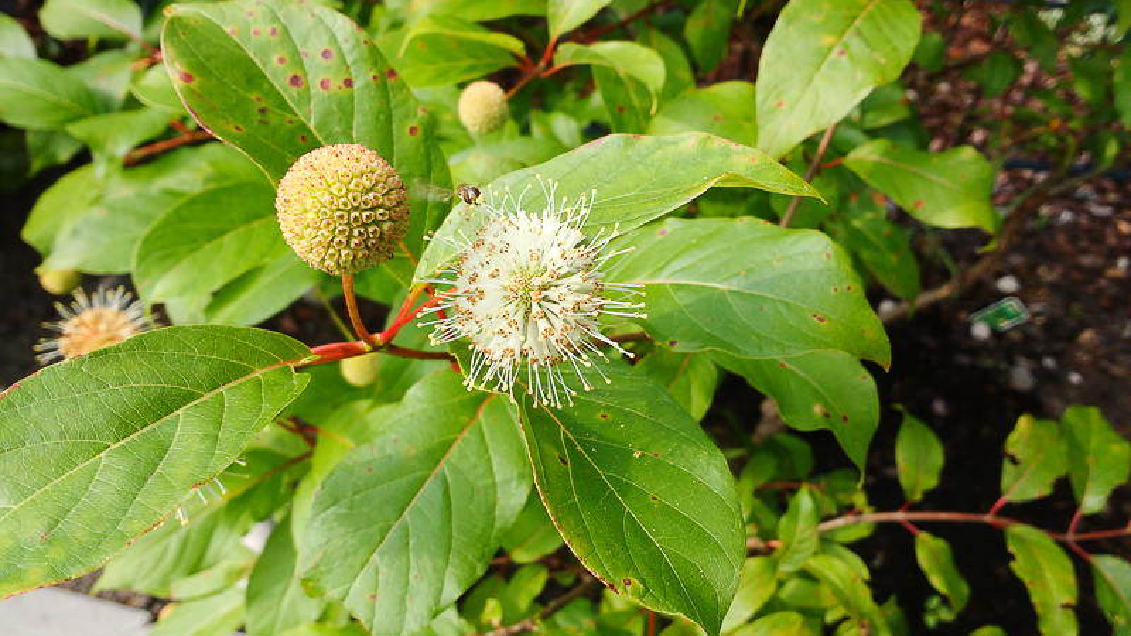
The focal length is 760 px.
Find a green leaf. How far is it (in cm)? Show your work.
Location: (631, 181)
Opposite edges: (438, 229), (800, 178)
Size in pixels = √((800 - 438)² + (229 - 178)²) = 366 px
Physical size ≈ 5.7 cm
Distance from the camera = focal length × physical size / size in pixels = 760 × 5.7 / 366 = 11.8 cm
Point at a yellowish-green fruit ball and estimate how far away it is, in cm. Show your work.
Location: (342, 208)
Opposite edges: (283, 177), (400, 239)
Size in pixels = √((400 - 283)² + (239 - 177)²) = 132 px
Physical size ≈ 2.0 cm
Distance from the camera = focal length × physical size / size in pixels = 760 × 2.0 / 132 = 11.5 cm
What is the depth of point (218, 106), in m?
0.126
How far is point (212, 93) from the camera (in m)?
0.127
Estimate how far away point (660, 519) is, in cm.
11.4
